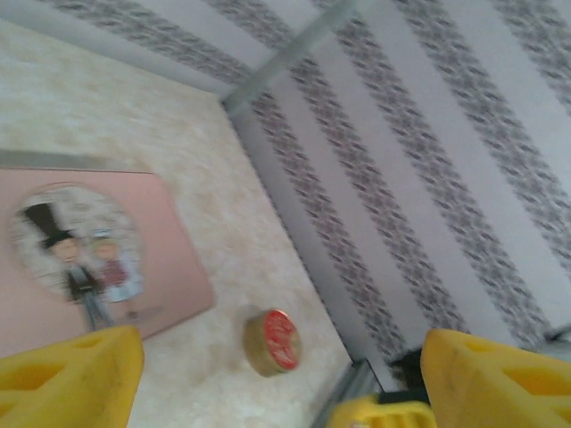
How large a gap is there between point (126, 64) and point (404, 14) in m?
0.57

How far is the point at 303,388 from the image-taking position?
1.938ft

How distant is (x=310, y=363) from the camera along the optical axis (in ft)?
2.10

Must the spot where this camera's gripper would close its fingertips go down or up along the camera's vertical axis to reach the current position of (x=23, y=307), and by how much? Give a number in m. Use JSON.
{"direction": "down", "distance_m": 0.030}

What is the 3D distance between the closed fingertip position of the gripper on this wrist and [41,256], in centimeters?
25.9

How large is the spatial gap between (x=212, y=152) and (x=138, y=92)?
17.8 cm

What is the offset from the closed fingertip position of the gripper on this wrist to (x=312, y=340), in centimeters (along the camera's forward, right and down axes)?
(59.0, 6.4, 20.6)

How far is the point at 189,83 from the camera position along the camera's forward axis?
0.79 metres

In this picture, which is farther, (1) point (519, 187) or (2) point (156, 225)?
(1) point (519, 187)

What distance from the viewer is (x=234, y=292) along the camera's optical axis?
568mm

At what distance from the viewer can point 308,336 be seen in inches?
26.73

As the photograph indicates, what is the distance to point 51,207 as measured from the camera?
298 mm

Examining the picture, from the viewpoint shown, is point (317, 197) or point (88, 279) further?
point (317, 197)

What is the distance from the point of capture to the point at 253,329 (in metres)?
0.53

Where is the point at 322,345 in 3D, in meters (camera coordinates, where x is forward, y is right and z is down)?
(0.701, 0.086, 0.258)

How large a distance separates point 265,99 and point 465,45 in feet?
1.50

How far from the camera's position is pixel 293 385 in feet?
1.88

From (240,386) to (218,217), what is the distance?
284 mm

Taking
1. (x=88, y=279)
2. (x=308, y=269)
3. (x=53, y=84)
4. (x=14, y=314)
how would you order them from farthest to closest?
(x=308, y=269)
(x=53, y=84)
(x=88, y=279)
(x=14, y=314)

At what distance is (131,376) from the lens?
0.09 meters

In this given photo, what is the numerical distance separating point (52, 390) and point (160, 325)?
28.5 cm

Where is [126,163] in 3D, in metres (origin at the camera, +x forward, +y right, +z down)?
(0.515, -0.226, -0.079)

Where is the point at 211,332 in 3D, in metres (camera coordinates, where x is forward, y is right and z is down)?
(0.489, -0.096, 0.161)

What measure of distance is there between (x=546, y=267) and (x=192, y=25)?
80.4 cm

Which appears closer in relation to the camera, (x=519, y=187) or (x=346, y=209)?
(x=519, y=187)

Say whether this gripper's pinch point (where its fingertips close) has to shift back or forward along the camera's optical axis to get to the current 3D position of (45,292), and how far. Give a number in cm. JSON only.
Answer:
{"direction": "forward", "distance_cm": 16.9}

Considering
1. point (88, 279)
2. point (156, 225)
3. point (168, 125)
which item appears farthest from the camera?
point (168, 125)
